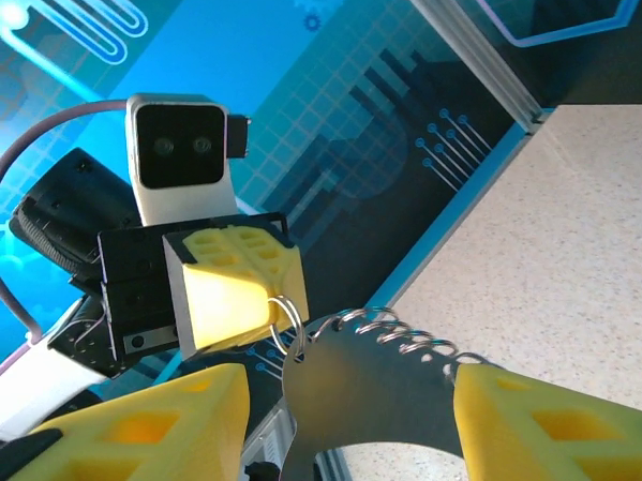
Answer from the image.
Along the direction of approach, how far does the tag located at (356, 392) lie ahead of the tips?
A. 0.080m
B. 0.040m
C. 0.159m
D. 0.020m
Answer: B.
